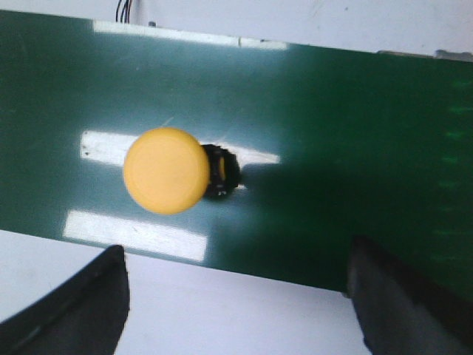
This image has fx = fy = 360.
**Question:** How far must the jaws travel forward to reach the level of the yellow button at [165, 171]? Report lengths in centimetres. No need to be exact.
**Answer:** 3cm

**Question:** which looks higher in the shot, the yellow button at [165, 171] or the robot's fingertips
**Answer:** The yellow button at [165, 171]

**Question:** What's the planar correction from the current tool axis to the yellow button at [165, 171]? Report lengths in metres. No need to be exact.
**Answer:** Left by 0.03m and up by 0.02m

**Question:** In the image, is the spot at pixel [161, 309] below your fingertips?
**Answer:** Yes

